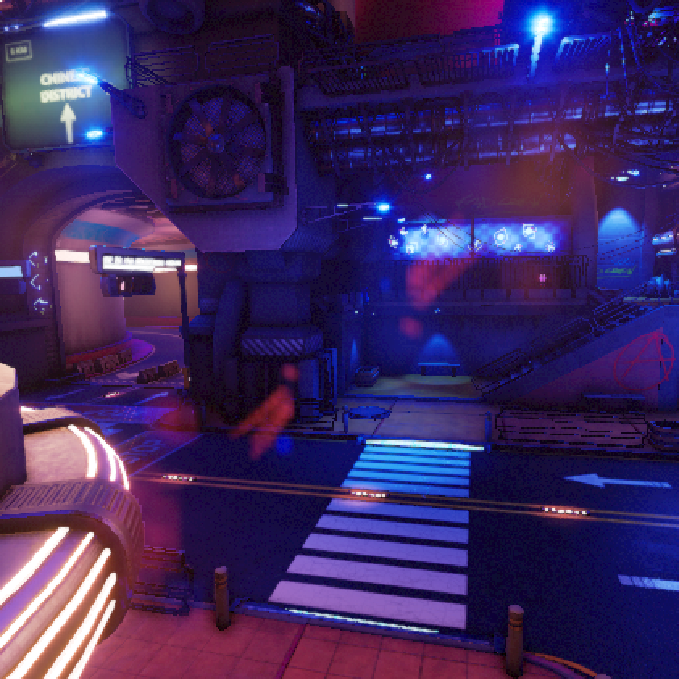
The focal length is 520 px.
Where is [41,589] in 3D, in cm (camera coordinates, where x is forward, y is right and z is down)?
(231, -135, 114)

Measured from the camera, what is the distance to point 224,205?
60.6 ft

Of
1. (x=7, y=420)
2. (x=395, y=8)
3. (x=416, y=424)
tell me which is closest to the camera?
(x=7, y=420)

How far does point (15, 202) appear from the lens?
28.9m

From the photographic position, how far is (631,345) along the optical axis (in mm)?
22895

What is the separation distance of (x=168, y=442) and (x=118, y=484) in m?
17.9

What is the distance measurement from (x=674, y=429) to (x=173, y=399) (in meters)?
22.8

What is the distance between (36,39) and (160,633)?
92.3ft

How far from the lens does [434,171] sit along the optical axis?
3713 centimetres

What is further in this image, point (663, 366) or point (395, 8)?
point (395, 8)

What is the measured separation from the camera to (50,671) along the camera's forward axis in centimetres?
214

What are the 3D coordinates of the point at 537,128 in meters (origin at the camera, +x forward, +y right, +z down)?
(18.66, 7.10, -7.53)

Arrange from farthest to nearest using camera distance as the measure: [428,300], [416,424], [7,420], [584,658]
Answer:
[428,300] > [416,424] > [584,658] > [7,420]

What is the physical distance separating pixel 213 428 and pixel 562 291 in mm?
20579

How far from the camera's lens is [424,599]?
9.97m

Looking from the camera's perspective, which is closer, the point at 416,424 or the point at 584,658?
the point at 584,658

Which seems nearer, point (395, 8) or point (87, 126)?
point (87, 126)

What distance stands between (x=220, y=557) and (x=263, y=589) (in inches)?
68.3

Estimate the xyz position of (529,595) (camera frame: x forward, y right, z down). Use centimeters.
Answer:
(1000, 374, 506)

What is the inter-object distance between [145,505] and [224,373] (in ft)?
28.0

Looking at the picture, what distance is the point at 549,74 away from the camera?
16.5m

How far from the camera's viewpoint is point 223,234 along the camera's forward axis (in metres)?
19.4

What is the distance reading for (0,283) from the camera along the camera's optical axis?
2585 centimetres
